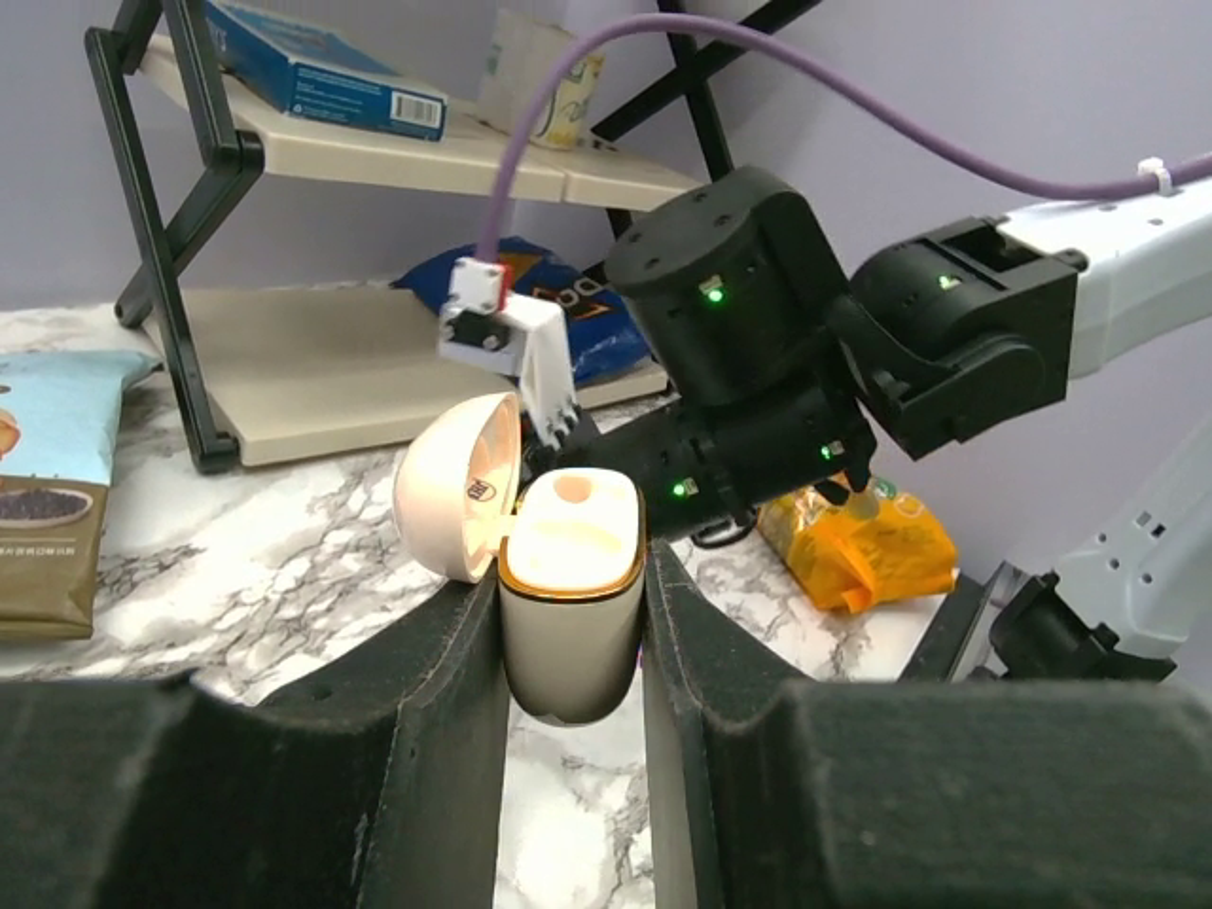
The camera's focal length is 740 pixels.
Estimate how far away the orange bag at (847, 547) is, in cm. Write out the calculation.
Actual size ≈ 13.8 cm
Edge pixels: (785, 562), (942, 525)
Apparent size = √((942 − 785)² + (562 − 525)²) = 161 px
Distance = focal length × actual size ÷ apparent size = 740 × 13.8 ÷ 161 = 63.4 cm
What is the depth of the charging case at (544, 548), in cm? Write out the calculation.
Actual size ≈ 5.1 cm
Edge pixels: (446, 411), (633, 673)
Apparent size = √((633 − 446)² + (673 − 411)²) = 322 px
Distance = focal length × actual size ÷ apparent size = 740 × 5.1 ÷ 322 = 11.7 cm
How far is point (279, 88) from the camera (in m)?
0.47
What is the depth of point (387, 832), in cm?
6.4
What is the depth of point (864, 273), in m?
0.30
